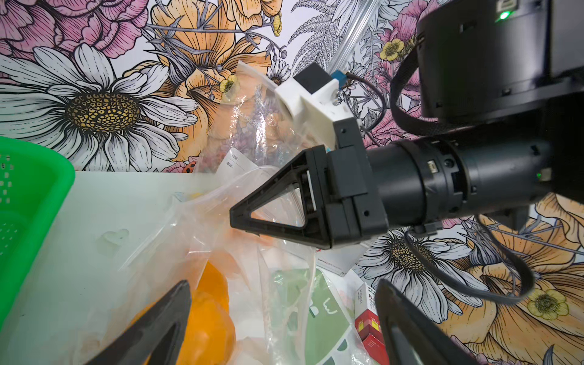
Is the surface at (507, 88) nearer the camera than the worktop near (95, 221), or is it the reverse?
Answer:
the surface at (507, 88)
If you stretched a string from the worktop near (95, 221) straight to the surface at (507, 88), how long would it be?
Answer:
approx. 51.4 centimetres
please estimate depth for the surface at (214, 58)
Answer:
approx. 45.3 centimetres
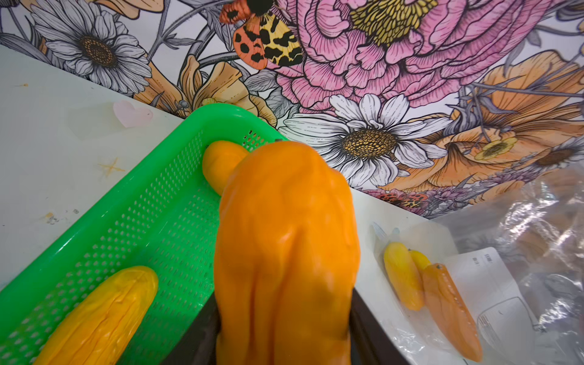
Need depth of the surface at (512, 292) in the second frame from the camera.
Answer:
approx. 30.8 centimetres
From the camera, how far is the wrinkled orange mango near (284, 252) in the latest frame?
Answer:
approx. 6.7 centimetres
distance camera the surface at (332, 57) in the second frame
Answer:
approx. 27.7 centimetres
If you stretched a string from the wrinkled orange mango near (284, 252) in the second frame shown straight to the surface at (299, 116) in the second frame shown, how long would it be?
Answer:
approx. 31.3 centimetres
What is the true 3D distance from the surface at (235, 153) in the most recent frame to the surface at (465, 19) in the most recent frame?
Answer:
approx. 32.3 centimetres
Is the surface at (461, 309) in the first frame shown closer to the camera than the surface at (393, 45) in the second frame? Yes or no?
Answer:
no
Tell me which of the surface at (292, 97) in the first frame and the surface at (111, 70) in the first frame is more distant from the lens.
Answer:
the surface at (111, 70) in the first frame
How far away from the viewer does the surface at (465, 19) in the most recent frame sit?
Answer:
approx. 24.1 centimetres
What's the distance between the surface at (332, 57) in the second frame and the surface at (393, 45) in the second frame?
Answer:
approx. 7.8 centimetres
